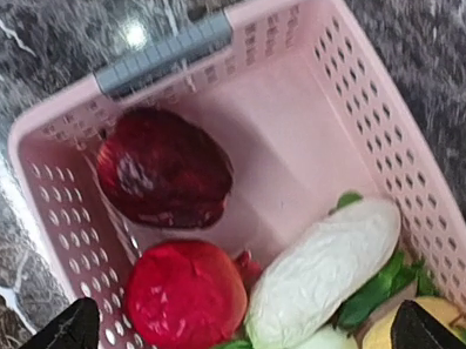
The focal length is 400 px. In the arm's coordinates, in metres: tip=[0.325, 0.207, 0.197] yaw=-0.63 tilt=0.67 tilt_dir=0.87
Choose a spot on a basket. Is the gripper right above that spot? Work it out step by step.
Basket: at (350, 64)
Spot straight below the gripper: (235, 259)
Error right in the picture ≈ 0.068 m
Error up in the picture ≈ 0.115 m
Picture right, in the arm's axes = (cos(yaw), sin(yaw)) = (cos(-0.63), sin(-0.63)) = (0.808, -0.589)
Picture up, in the arm's axes = (-sin(yaw), cos(yaw)) = (0.589, 0.808)
Move = error right * picture right + error up * picture up = 0.068 * (0.808, -0.589) + 0.115 * (0.589, 0.808) = (0.123, 0.053) m
Target = tip + move = (0.325, 0.207) + (0.123, 0.053) = (0.448, 0.260) m
Distance to move = sqrt(0.123^2 + 0.053^2) = 0.134 m
Lined up (within 0.02 m)? 0.134 >= 0.02, so no
